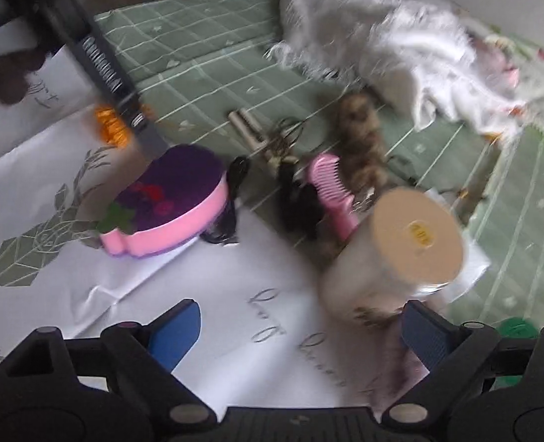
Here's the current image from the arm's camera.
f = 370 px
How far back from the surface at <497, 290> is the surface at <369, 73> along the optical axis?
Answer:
8.8 centimetres
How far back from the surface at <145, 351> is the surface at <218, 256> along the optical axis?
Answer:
21.7 centimetres
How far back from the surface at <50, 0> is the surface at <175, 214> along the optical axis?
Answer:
12.4 centimetres
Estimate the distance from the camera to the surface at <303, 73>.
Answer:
46.8 centimetres
